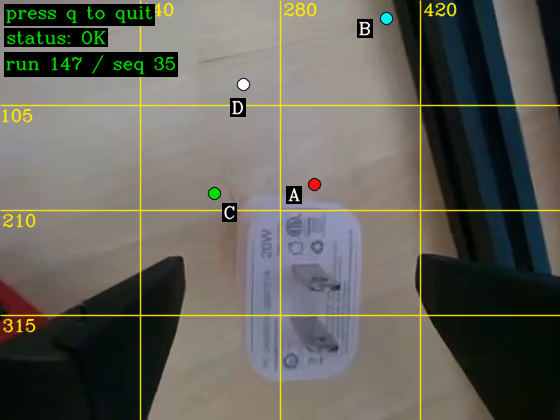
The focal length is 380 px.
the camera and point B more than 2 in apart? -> Yes.
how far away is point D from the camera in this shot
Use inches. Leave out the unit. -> 4.8
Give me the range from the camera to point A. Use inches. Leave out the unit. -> 5.1
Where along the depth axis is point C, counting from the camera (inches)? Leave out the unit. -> 4.8
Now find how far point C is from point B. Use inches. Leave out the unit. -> 3.2
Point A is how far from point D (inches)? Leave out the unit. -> 1.6
